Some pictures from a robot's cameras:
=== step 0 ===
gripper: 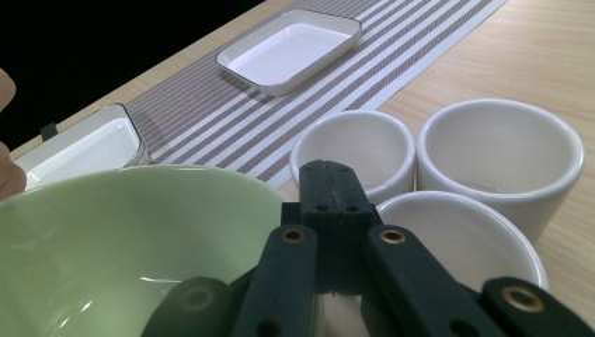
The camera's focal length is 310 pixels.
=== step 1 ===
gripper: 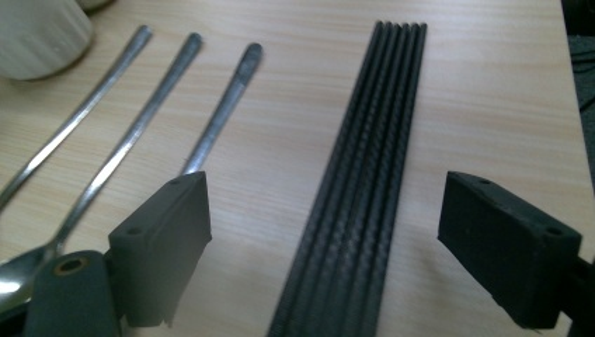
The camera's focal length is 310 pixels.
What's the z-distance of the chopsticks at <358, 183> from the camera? Approximately 12.9 cm.
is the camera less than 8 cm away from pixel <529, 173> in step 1 Nope.
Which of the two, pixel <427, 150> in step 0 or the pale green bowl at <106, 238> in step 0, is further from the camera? The pale green bowl at <106, 238> in step 0.
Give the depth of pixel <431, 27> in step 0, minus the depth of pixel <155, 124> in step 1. 18.2 cm.
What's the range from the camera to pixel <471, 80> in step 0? Approximately 26.6 cm.
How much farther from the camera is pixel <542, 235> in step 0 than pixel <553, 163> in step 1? 4.3 cm.
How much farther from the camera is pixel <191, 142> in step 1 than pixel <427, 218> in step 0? 2.2 cm.
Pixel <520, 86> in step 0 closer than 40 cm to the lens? Yep.
